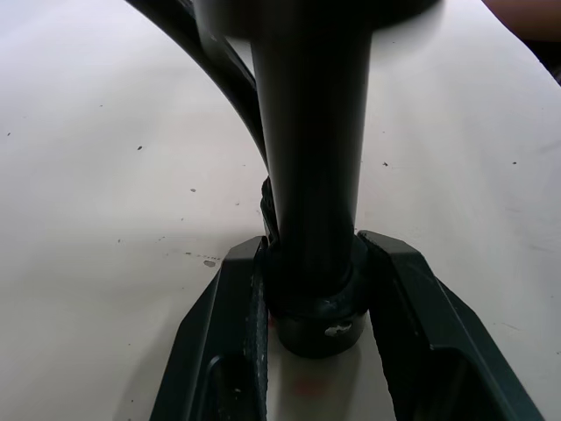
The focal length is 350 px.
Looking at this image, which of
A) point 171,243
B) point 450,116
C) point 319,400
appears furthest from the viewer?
point 450,116

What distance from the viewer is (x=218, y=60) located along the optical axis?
2.55 inches

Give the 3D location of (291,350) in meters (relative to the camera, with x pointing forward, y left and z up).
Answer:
(0.090, -0.002, -0.037)

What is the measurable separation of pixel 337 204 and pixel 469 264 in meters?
0.074

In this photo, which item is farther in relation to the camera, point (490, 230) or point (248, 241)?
point (490, 230)

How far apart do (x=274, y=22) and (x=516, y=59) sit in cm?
22.9

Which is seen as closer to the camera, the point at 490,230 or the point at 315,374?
the point at 315,374

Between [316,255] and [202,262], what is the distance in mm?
54

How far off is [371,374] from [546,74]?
0.678 feet

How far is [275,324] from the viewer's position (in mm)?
87

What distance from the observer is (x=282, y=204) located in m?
0.066

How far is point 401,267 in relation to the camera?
0.070 meters

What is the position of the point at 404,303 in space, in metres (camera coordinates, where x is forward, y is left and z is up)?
(0.064, -0.023, -0.018)

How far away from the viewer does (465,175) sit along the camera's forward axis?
141mm

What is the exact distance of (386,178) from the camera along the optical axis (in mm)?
142

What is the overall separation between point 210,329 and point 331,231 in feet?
0.095

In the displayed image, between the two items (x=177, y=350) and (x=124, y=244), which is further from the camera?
(x=124, y=244)

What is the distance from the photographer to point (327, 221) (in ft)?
0.214

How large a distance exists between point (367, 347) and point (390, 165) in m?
0.082

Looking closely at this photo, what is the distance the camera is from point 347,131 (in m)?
0.056

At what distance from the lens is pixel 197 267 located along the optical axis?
11.2 cm

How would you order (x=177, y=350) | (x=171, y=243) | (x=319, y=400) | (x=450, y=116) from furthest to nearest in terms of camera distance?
(x=450, y=116) → (x=171, y=243) → (x=319, y=400) → (x=177, y=350)

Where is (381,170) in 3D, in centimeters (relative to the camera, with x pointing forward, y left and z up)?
(14.5, -4.2, 1.6)
